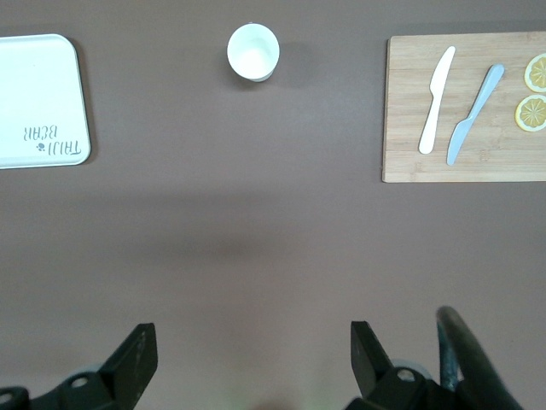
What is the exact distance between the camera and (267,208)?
0.60m

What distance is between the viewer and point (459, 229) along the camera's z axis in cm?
59.3

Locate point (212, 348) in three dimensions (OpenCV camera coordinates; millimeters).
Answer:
(-126, 286, 659)

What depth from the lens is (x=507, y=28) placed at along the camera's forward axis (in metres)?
0.53

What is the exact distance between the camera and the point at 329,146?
22.73 inches

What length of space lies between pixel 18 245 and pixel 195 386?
0.45 meters

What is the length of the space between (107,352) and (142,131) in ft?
1.49

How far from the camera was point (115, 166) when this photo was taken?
0.60 m

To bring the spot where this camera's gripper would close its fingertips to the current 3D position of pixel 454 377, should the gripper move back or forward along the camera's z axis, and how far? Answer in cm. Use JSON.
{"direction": "back", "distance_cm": 5.4}

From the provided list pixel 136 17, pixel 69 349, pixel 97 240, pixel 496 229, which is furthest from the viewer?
pixel 69 349

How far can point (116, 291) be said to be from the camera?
64.6 cm

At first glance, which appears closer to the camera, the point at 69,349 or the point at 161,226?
the point at 161,226

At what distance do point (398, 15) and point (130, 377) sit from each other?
2.012 ft

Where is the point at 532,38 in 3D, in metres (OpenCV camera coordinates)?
(0.409, -0.267, 0.521)

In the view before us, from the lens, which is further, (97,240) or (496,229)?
(97,240)

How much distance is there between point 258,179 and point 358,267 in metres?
0.25

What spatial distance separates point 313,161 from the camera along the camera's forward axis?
0.58 m

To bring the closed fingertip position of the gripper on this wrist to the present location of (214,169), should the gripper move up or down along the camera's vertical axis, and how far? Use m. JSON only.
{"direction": "up", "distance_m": 0.126}

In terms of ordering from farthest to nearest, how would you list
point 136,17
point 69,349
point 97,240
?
point 69,349 → point 97,240 → point 136,17

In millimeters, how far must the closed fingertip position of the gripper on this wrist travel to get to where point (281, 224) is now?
444

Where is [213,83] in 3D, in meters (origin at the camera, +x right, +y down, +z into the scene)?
(-0.106, -0.212, 0.568)

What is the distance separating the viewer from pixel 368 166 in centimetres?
58.1

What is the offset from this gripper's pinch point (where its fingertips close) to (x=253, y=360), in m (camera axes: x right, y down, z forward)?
(-0.032, 0.248, 0.496)

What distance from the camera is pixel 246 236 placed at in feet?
2.01

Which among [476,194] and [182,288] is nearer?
[476,194]

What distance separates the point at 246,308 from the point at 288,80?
0.43 m

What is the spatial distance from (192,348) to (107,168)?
0.39 meters
